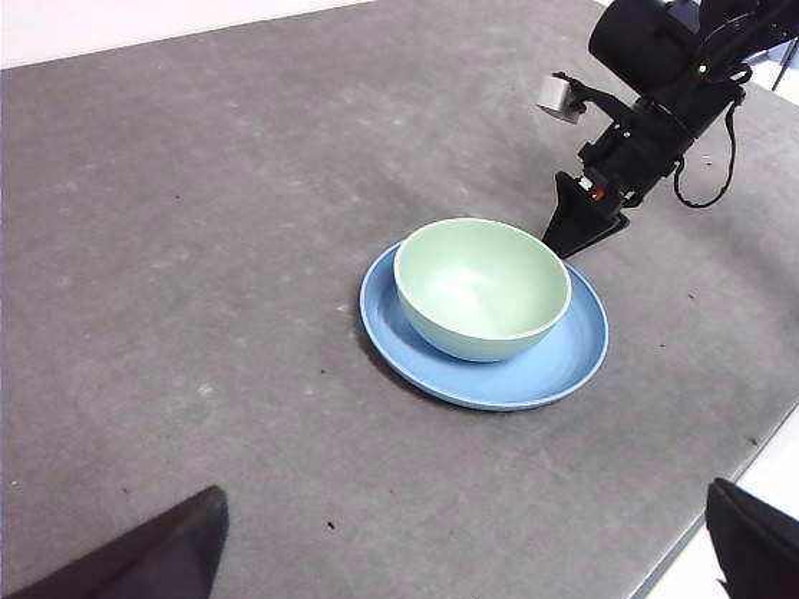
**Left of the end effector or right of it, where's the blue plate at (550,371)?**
Right, that's it.

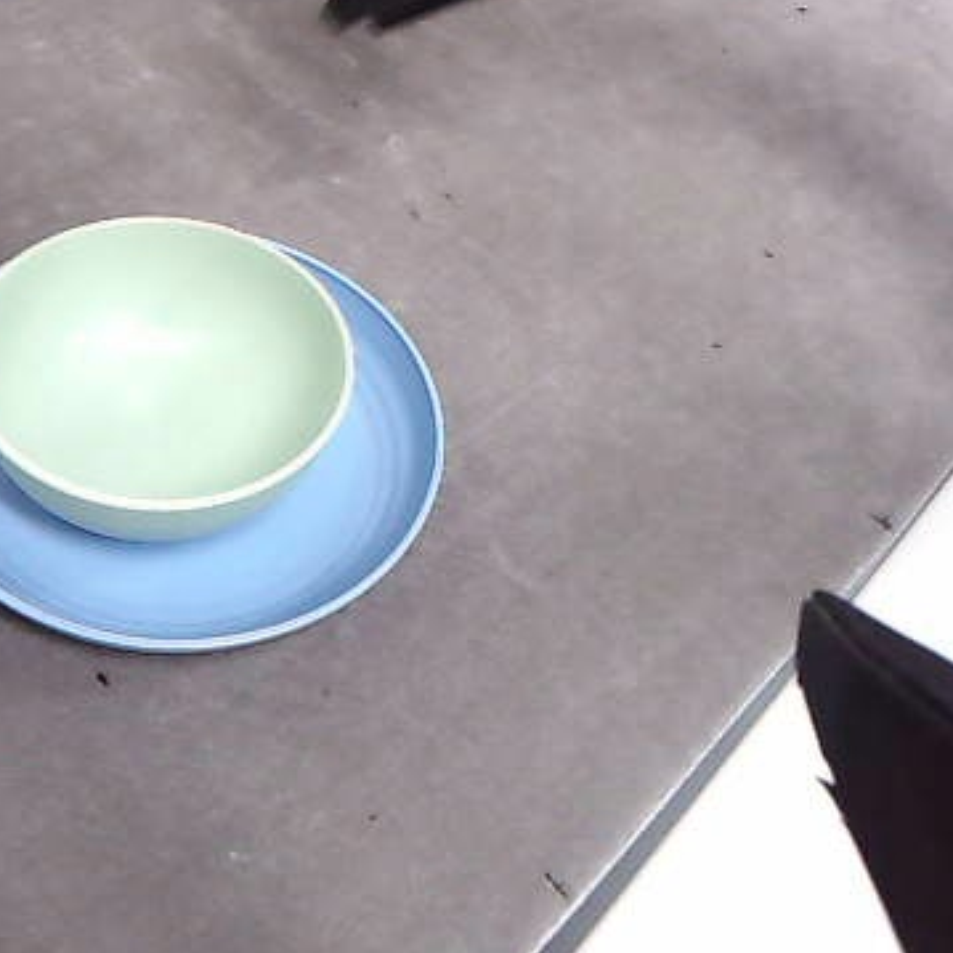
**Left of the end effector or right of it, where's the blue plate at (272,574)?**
Left, that's it.

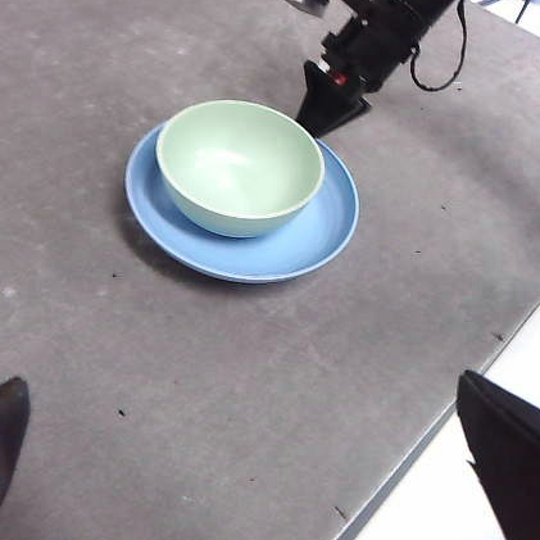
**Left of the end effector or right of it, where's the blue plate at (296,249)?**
Right, that's it.

